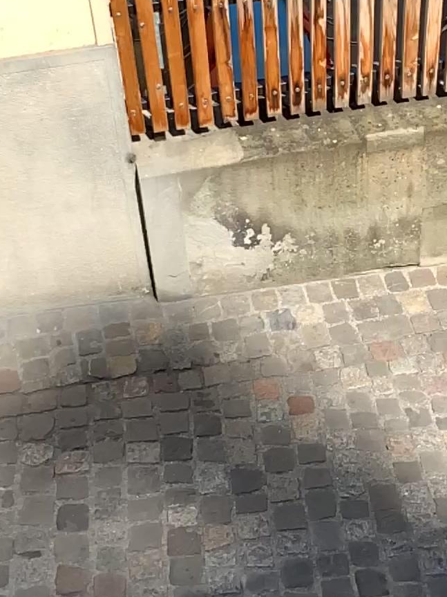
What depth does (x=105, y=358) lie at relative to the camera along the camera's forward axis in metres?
3.89

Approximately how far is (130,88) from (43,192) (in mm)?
488

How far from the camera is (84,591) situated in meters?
3.20

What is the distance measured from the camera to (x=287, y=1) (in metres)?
3.45

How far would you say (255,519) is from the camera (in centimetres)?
337

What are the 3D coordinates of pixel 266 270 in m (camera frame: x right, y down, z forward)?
(0.16, -0.10, 4.07)

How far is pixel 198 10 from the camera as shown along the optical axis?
11.2ft

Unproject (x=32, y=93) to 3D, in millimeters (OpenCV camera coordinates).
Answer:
(-601, -643, 3458)

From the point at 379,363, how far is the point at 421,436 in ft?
1.18

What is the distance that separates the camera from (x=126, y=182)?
12.2 ft

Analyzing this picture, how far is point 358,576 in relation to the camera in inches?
126

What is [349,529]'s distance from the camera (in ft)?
10.9

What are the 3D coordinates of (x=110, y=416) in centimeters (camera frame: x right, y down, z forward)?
(-37, 39, 371)

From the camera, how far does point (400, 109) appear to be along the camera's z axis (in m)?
3.76
